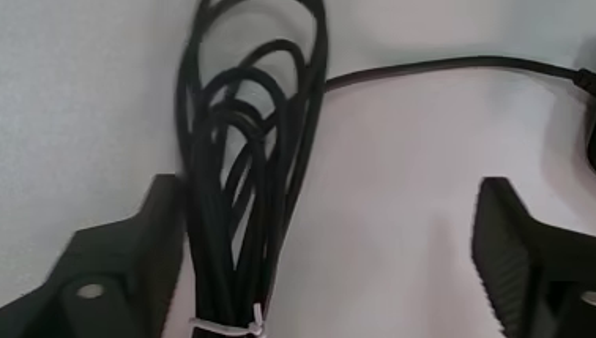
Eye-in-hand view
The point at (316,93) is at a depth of 19 cm.
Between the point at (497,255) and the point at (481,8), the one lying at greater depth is the point at (481,8).
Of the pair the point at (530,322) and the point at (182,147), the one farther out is the point at (182,147).
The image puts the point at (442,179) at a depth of 20 cm.
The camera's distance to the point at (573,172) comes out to 21 cm.
